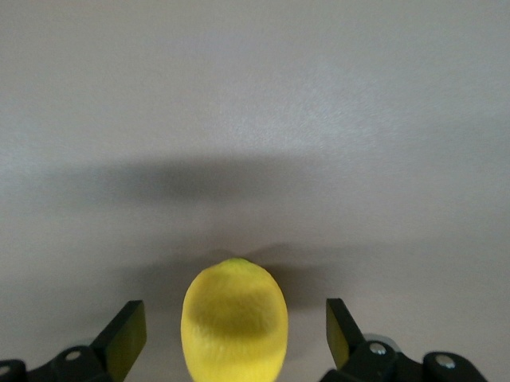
Camera distance of the lemon at 234,320? -> Approximately 15.7 cm.
How much up or down, in tool terms, separates the jaws' aim from the lemon at 234,320? -> Down 0.5 cm.
